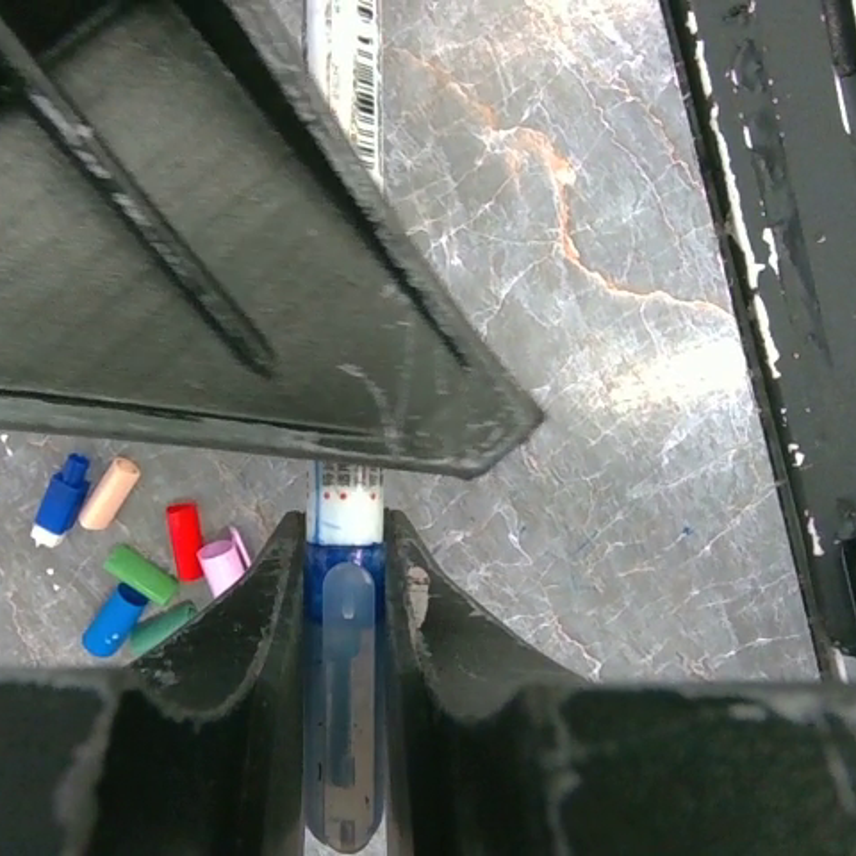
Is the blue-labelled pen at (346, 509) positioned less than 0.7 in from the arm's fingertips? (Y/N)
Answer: N
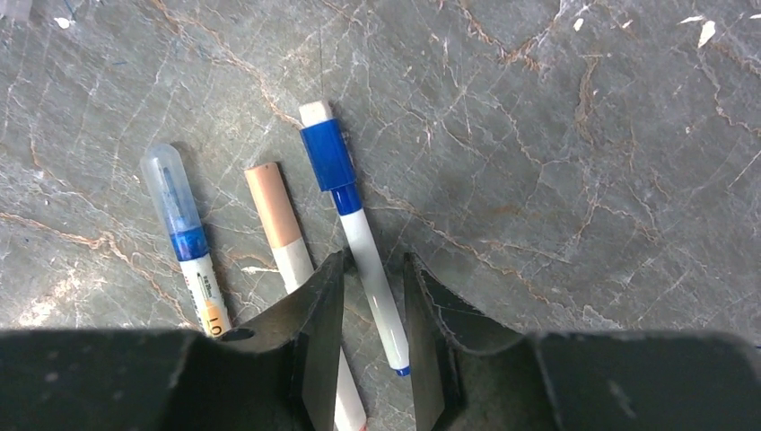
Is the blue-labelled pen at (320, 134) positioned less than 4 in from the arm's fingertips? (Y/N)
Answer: Y
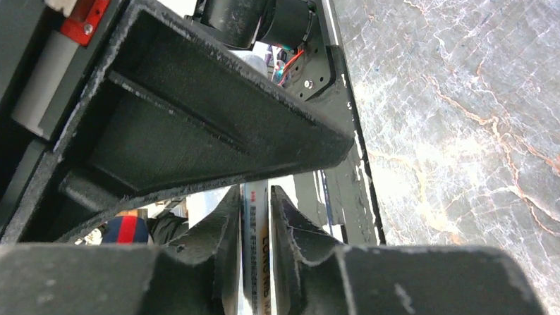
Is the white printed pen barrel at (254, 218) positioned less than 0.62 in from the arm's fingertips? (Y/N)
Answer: N
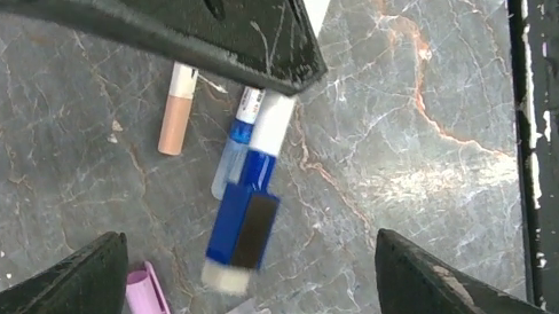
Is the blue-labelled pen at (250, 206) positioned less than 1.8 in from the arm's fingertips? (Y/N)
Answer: Y
